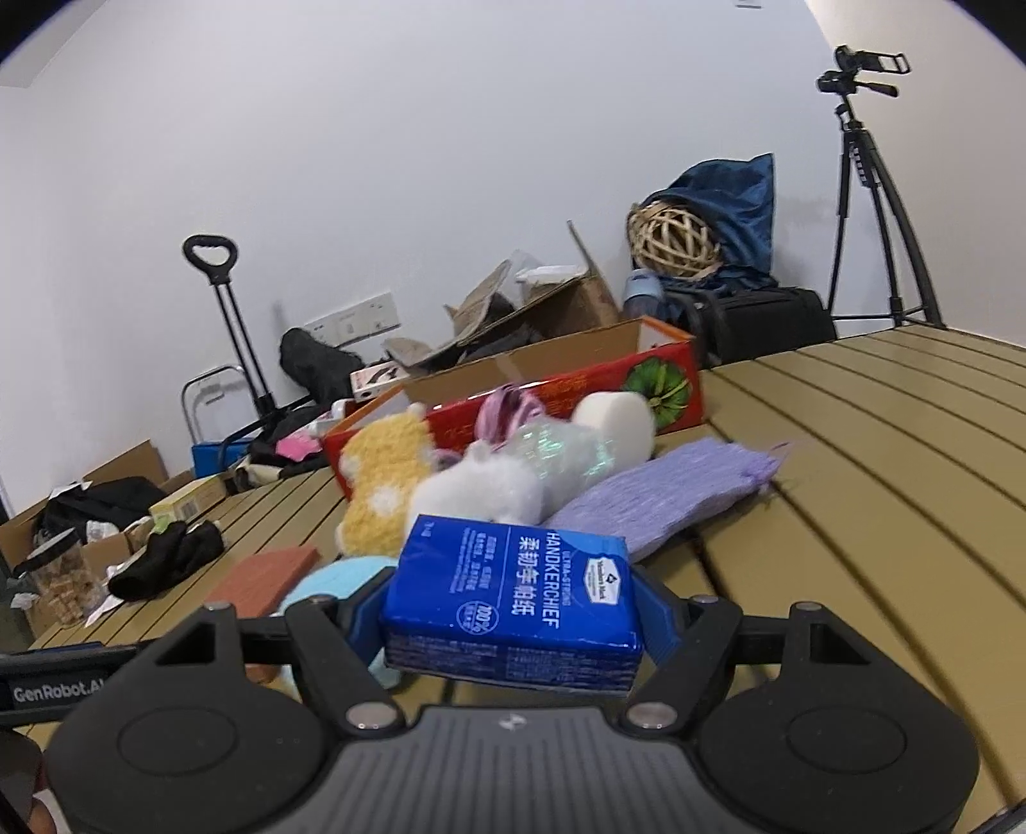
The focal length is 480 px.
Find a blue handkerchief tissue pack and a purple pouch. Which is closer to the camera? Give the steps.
Blue handkerchief tissue pack: at (513, 591), depth ≈ 11.7 cm
Purple pouch: at (667, 494), depth ≈ 21.8 cm
Depths: 11.7 < 21.8
Closer to the camera: blue handkerchief tissue pack
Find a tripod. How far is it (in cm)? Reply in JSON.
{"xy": [858, 147], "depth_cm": 62.5}
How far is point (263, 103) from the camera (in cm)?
91.1
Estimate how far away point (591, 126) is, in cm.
92.2
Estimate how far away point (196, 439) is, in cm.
127.0
